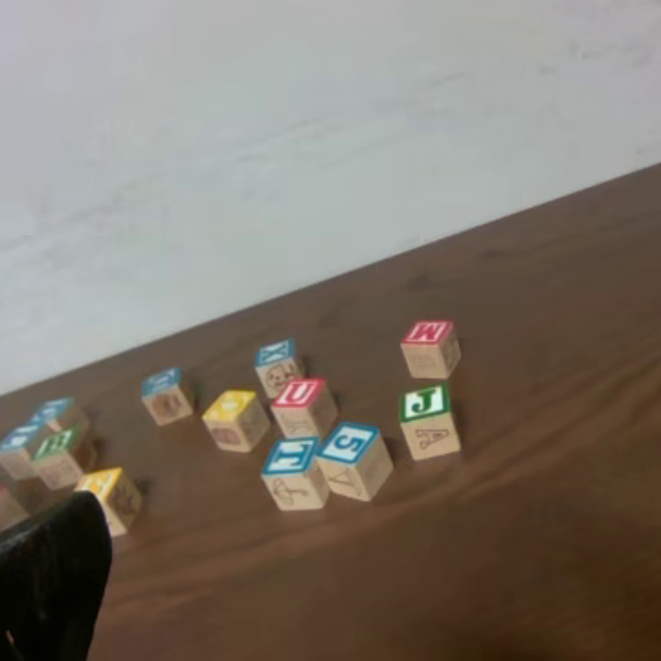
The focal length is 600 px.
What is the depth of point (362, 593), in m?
0.289
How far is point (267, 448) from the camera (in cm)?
40.8
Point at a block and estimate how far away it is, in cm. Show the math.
Pixel: (355, 459)
Opposite edges: (334, 493), (377, 429)
Size in pixels = √((377 - 334)² + (493 - 429)²) = 77 px
Physical size ≈ 4.6 cm
Distance from the camera = focal length × physical size / size in pixels = 600 × 4.6 / 77 = 35.8 cm
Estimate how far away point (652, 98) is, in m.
0.610
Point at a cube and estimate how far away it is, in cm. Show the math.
Pixel: (428, 419)
Opposite edges: (421, 390), (436, 456)
Size in pixels = √((436 - 421)² + (456 - 390)²) = 68 px
Physical size ≈ 4.0 cm
Distance from the camera = focal length × physical size / size in pixels = 600 × 4.0 / 68 = 35.3 cm
